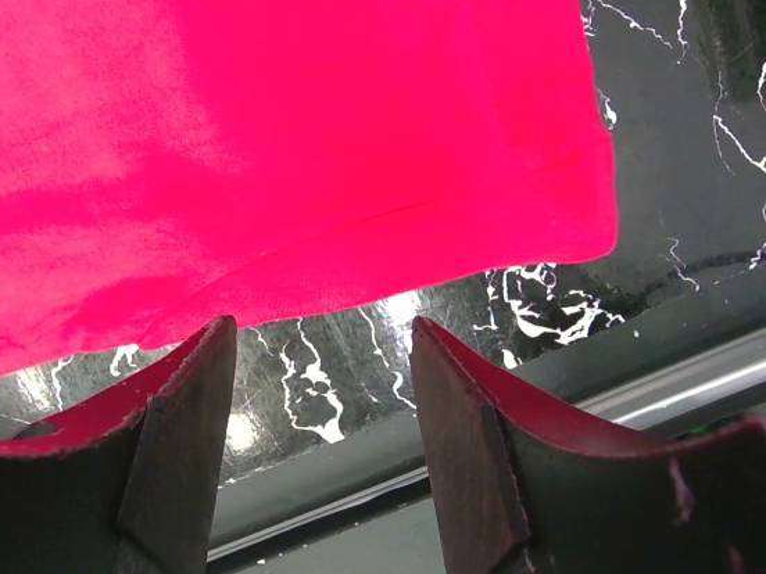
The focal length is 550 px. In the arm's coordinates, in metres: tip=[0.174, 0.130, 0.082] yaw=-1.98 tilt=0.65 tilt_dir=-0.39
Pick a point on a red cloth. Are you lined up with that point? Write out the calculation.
Red cloth: at (153, 129)
Going straight down, the gripper lands at: (325, 284)
Error right in the picture ≈ -0.064 m
Error up in the picture ≈ 0.056 m
Picture right, in the arm's axes = (cos(yaw), sin(yaw)) = (cos(-1.98), sin(-1.98)) = (-0.398, -0.917)
Picture up, in the arm's axes = (-sin(yaw), cos(yaw)) = (0.917, -0.398)
Move = error right × picture right + error up × picture up = -0.064 × (-0.398, -0.917) + 0.056 × (0.917, -0.398) = (0.077, 0.036) m
New position = tip + move = (0.174, 0.130) + (0.077, 0.036) = (0.251, 0.166) m
Distance to move = √(0.077² + 0.036²) = 0.085 m
Lined up (within 0.02 m)? 0.085 ≥ 0.02, so no
